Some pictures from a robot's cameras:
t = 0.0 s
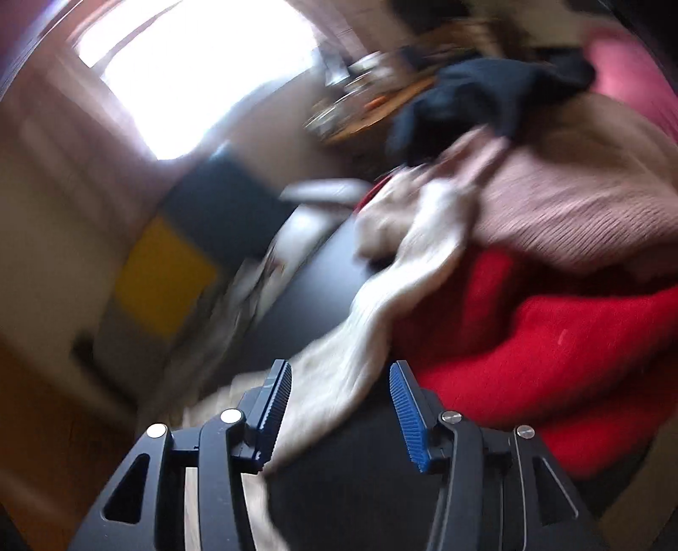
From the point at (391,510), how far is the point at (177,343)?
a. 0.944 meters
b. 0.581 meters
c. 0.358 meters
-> a. 0.944 meters
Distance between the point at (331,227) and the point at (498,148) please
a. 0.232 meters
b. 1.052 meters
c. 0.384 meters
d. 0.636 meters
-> d. 0.636 meters
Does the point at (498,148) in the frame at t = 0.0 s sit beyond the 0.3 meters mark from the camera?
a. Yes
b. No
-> b. No
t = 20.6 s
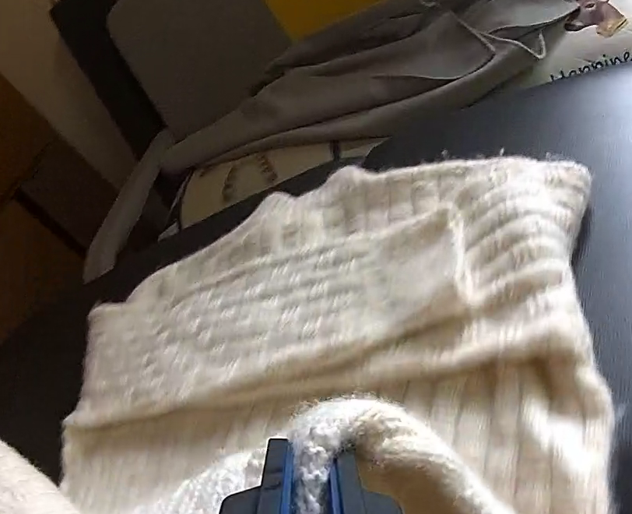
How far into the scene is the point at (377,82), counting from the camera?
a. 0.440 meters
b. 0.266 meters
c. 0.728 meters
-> c. 0.728 meters
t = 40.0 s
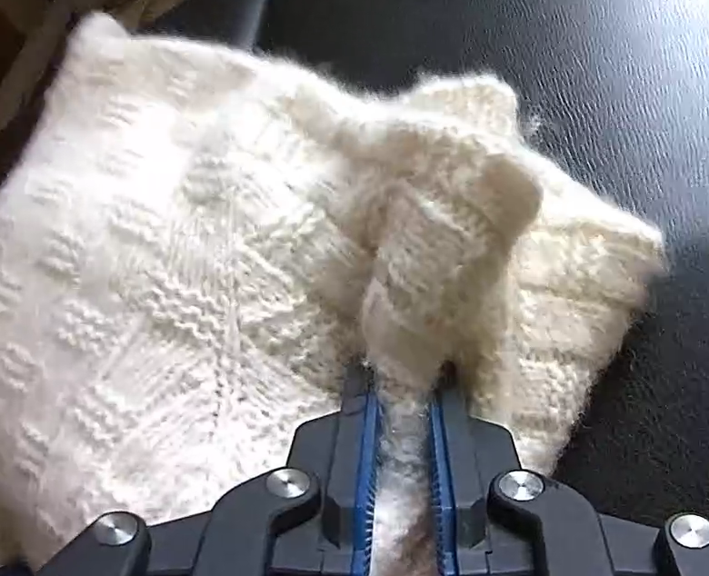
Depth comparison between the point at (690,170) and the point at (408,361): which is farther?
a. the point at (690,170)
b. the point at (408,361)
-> a. the point at (690,170)
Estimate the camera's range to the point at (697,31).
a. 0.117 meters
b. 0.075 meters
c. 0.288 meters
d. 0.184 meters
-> d. 0.184 meters
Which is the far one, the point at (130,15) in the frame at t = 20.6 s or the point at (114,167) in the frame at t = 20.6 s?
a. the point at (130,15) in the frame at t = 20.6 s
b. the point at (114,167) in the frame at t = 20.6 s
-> b. the point at (114,167) in the frame at t = 20.6 s
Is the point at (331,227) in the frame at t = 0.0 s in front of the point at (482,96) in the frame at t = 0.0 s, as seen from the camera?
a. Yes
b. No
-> b. No
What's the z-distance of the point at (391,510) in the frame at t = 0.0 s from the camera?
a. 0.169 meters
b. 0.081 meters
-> a. 0.169 meters
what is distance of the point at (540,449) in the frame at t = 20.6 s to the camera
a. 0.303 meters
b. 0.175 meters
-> b. 0.175 meters
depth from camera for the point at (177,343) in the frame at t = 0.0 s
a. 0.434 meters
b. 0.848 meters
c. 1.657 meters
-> b. 0.848 meters
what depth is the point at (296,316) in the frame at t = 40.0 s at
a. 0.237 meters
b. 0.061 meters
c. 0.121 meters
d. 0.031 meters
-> c. 0.121 meters
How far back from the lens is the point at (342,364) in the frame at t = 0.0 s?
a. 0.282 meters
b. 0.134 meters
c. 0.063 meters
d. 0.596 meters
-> a. 0.282 meters
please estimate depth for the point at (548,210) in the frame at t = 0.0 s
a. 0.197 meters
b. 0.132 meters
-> b. 0.132 meters
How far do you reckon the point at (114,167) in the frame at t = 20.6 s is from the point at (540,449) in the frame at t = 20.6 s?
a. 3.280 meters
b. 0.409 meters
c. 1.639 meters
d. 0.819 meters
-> c. 1.639 meters
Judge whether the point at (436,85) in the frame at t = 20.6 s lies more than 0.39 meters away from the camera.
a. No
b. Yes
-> b. Yes
